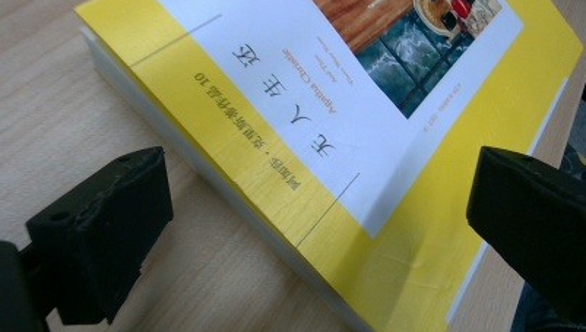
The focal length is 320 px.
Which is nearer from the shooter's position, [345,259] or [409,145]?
[345,259]

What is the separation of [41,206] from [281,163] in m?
0.07

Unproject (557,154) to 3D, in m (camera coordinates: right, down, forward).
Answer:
(0.149, -0.007, 0.176)

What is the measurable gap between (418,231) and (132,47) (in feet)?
0.35

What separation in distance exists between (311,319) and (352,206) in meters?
0.04

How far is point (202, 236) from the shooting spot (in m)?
0.10

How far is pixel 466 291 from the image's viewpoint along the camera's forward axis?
130mm

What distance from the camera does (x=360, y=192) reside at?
10.6cm

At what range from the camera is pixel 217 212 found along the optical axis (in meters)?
0.11

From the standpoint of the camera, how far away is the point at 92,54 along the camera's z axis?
0.11 m

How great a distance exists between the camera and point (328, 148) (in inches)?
4.15

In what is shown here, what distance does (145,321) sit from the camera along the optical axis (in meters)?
0.09

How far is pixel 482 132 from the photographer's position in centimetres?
14.0

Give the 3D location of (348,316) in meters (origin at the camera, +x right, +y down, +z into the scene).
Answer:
(0.018, 0.050, 0.104)

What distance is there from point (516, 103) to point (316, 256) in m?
0.14

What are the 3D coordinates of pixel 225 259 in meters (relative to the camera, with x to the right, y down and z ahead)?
(-0.022, 0.031, 0.105)

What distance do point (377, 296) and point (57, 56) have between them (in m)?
0.13

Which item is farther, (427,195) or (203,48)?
(427,195)

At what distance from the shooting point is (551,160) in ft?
0.56

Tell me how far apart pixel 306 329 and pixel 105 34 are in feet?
0.35

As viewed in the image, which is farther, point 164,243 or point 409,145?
point 409,145
